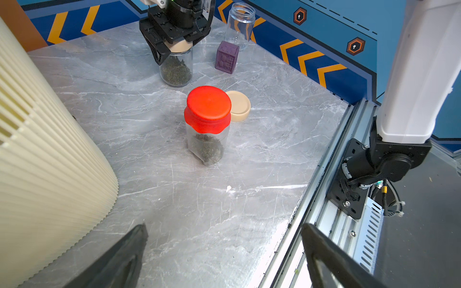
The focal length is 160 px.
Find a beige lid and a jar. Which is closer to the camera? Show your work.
Beige lid: at (239, 99), depth: about 41.3 cm
Jar: at (207, 111), depth: about 22.4 cm
Comparison: 22.4 < 41.3
Answer: jar
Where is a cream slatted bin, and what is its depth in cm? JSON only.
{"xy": [60, 184], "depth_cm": 14.9}
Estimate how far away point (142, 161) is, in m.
0.31
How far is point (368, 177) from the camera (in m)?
0.32
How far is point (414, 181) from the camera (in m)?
0.39
